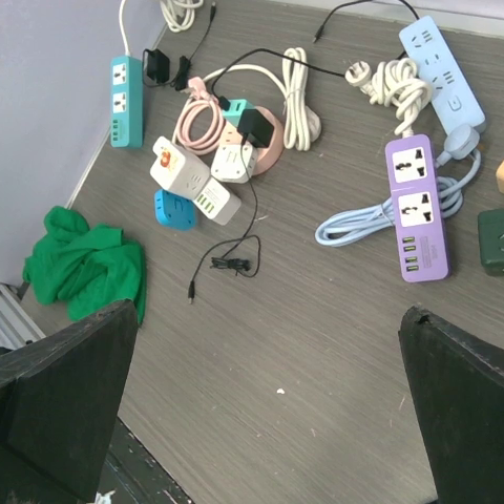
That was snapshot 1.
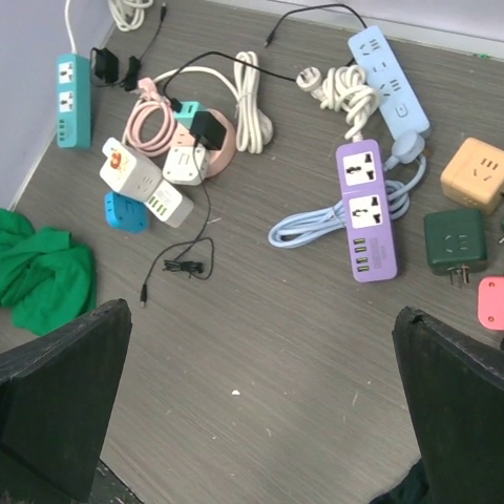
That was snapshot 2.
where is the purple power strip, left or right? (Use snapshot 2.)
Right
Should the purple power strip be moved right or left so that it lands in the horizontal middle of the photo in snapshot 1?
Left
